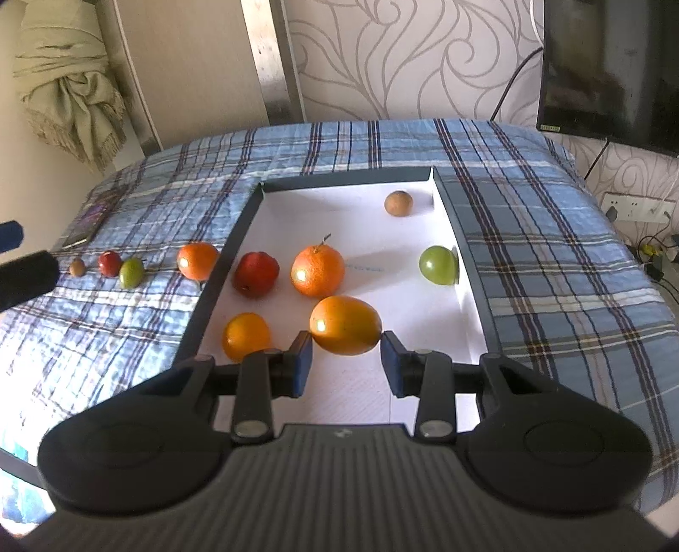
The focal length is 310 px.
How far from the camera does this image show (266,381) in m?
0.07

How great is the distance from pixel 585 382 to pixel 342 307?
0.16 m

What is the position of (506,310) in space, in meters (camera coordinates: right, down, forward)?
(0.114, 0.035, 0.200)

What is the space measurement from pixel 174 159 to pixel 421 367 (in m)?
0.54

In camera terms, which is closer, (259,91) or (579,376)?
(579,376)

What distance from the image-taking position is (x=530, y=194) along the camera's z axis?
11.80 inches

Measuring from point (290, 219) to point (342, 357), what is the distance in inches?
6.36

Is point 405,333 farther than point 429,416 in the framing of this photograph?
Yes

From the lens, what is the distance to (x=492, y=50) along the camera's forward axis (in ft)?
1.46

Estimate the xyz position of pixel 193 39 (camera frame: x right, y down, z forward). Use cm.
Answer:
(-28.7, -41.8, 43.5)

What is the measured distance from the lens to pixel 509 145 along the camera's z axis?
375mm

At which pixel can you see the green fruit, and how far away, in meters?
(438, 266), 0.212 meters

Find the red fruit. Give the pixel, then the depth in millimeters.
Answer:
(256,274), 223 millimeters

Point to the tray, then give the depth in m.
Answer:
(467, 272), 0.191 m

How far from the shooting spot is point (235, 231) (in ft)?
0.82

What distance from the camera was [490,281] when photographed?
0.736ft

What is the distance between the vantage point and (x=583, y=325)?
176 millimetres

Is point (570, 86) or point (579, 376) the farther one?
point (570, 86)

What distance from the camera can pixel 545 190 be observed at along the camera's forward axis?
11.85 inches

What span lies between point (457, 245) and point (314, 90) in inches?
19.29
